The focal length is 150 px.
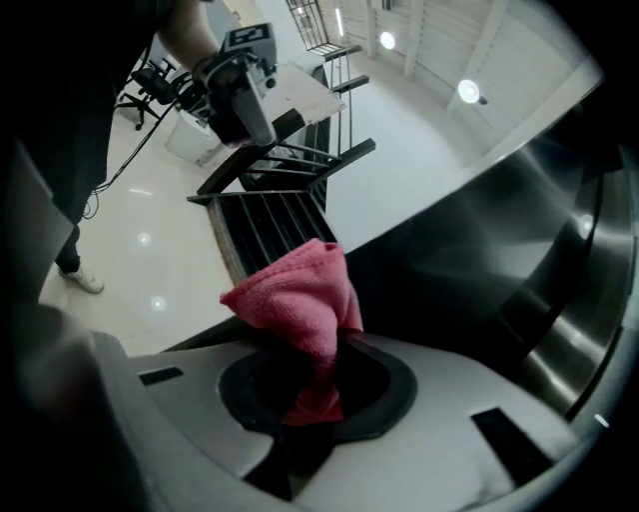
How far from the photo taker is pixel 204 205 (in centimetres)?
127.4

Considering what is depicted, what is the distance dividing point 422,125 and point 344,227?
3128mm

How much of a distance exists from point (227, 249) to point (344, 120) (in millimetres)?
2883

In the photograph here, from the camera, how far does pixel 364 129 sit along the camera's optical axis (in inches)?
110.72

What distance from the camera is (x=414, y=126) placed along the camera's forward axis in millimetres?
2518

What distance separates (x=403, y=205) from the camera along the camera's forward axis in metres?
2.610

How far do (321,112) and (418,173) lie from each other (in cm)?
238.2

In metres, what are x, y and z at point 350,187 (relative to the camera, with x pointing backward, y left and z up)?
(-2.964, -0.656, 1.286)

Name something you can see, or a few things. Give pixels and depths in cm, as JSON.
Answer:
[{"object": "cloth", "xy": [299, 304], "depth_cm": 6.8}]

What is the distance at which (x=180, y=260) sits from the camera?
2.812 feet

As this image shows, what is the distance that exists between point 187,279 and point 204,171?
4.581 feet

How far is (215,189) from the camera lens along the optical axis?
1273 millimetres

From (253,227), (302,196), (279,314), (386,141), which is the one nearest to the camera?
(279,314)

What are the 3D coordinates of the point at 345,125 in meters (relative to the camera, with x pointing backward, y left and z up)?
(-2.230, -0.476, 2.225)

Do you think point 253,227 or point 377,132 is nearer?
point 253,227

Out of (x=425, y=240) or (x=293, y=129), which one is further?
(x=293, y=129)

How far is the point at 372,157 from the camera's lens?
280.6cm

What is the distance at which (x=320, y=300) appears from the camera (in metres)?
0.075
